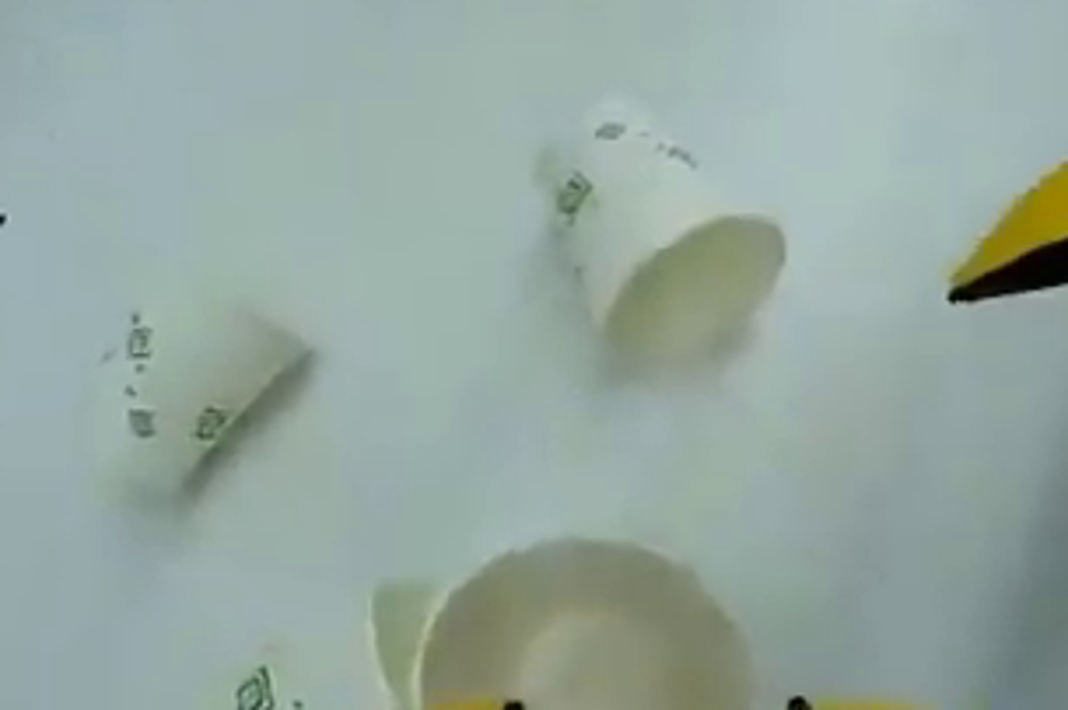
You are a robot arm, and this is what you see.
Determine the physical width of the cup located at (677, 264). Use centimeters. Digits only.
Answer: 5.7
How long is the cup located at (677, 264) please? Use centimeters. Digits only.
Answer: 10.3
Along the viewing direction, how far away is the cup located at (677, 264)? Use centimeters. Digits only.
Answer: 24.1
